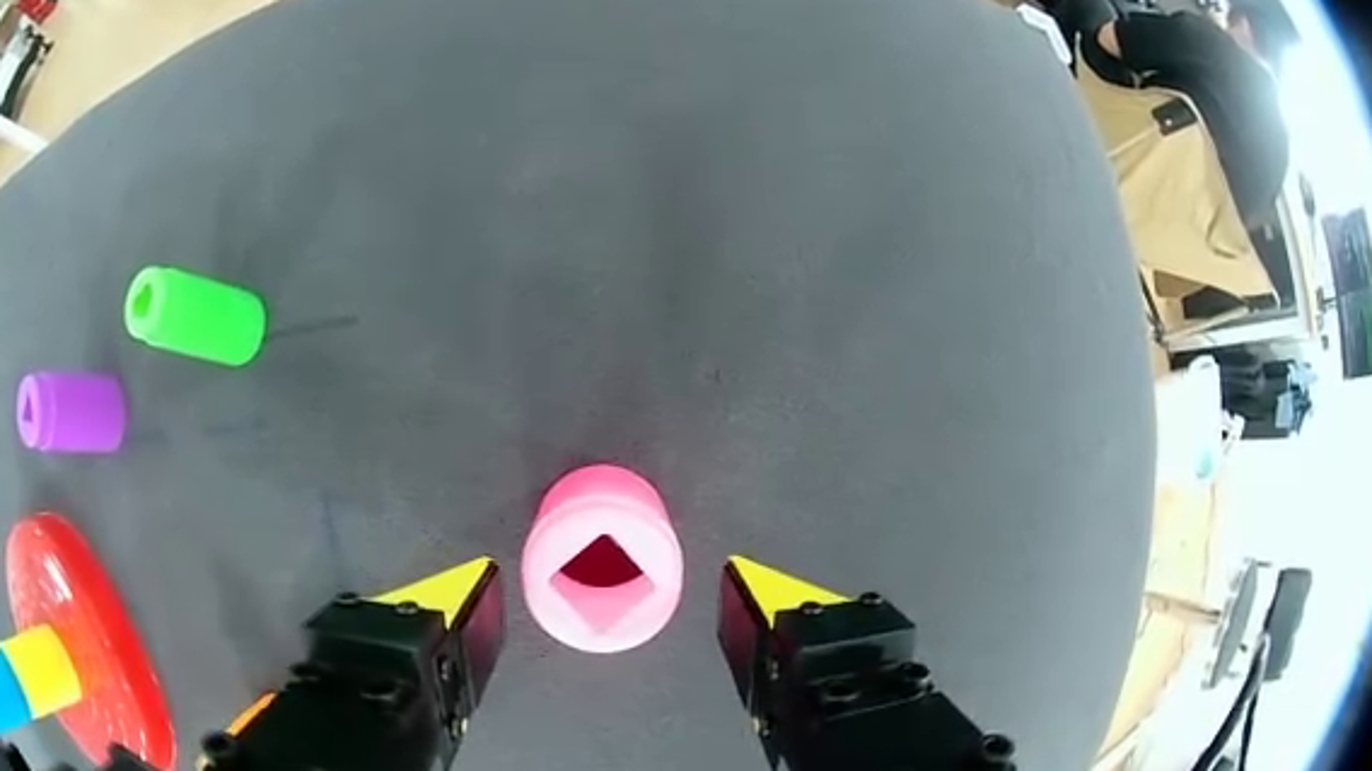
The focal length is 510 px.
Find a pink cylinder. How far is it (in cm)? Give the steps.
Position in the image: (573, 549)
Edge pixels: (522, 558), (682, 558)
Apparent size = 682 - 522 = 160 px
True size ≈ 3.4 cm
Distance from the camera = focal length * true size / apparent size = 510 * 3.4 / 160 = 10.8 cm
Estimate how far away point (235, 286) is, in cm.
15.5
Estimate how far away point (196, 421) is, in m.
0.15
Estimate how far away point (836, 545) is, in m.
0.16
